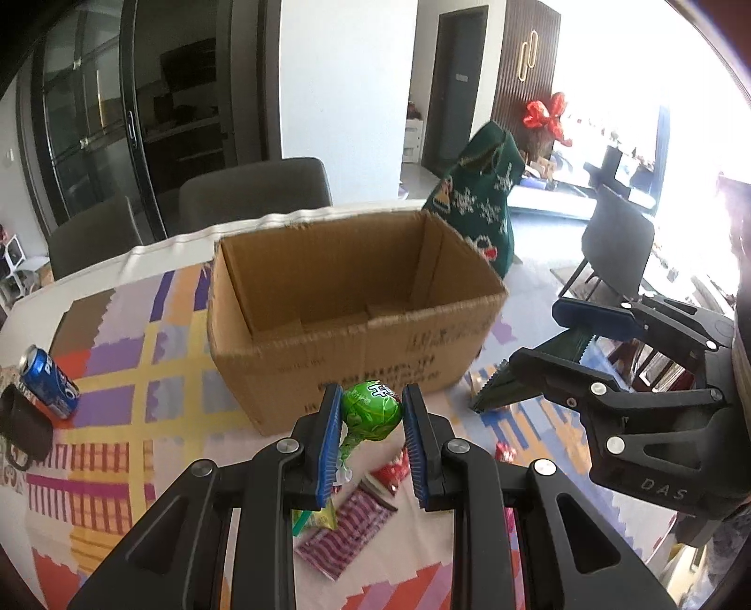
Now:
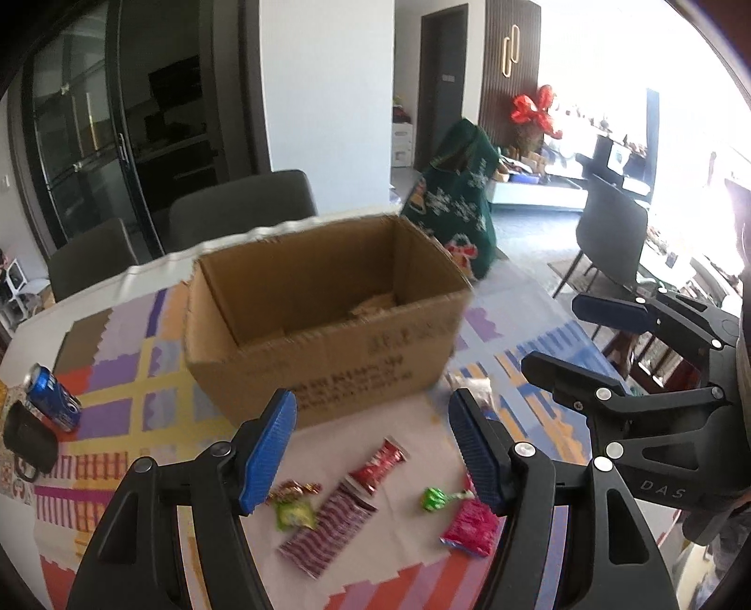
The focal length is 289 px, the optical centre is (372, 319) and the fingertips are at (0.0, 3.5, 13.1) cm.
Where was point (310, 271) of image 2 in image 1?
[335, 262]
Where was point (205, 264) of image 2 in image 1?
[227, 248]
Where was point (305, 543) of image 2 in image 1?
[324, 544]
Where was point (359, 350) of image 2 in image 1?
[397, 347]
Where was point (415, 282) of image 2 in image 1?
[442, 280]
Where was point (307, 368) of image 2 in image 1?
[343, 363]
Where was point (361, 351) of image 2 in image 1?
[398, 349]
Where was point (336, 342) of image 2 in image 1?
[376, 339]
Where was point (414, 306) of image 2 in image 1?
[456, 306]
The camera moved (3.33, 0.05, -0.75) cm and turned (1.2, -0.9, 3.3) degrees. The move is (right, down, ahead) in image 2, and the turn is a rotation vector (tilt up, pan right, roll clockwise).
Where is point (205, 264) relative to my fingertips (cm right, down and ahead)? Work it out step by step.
In image 1: (227, 248)
Lens distortion: too large to triangulate
Estimated depth ~ 26.6 cm
Right of the camera ~ -17.7 cm
Down from the camera ~ -5.8 cm
Offset = (right, down, depth) - fingertips = (-17.7, -5.8, 26.6) - (0.0, 3.5, 13.1) = (-17.7, -9.3, 13.5) cm
Would closing now pinch that exact spot? no
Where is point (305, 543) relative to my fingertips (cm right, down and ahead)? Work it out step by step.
In image 1: (324, 544)
Lens distortion: too large to triangulate
Estimated depth ~ 20.0 cm
Right of the camera ~ -6.1 cm
Down from the camera ~ 20.5 cm
Offset = (right, down, depth) - fingertips = (-6.1, 20.5, 20.0) - (0.0, 3.5, 13.1) = (-6.1, 17.0, 6.9) cm
Would closing now pinch that exact spot? no
